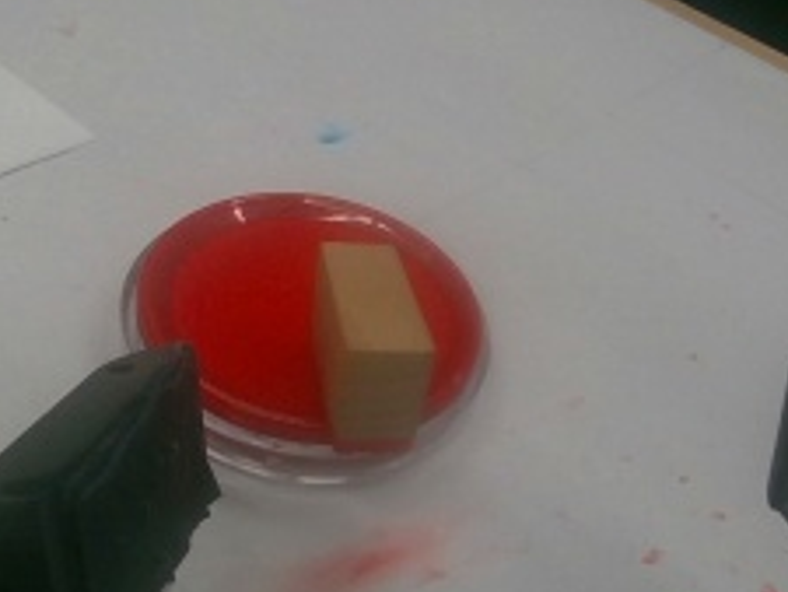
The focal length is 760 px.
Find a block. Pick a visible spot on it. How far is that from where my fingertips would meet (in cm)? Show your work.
Where the fingertips would meet: pixel (489, 408), depth ≈ 11.2 cm
Block: pixel (376, 348), depth ≈ 12.4 cm
Ahead = object depth - fingertip depth = 12.4 - 11.2 = 1.2 cm
Right of the fingertips ≈ -1.7 cm
Down from the fingertips ≈ -0.9 cm
Total distance = √(ahead² + right² + down²) = √(1.2² + (-1.7)² + (-0.9)²) = 2.3 cm
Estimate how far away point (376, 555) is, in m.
0.147
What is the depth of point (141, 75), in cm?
24.1
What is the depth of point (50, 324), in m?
0.164
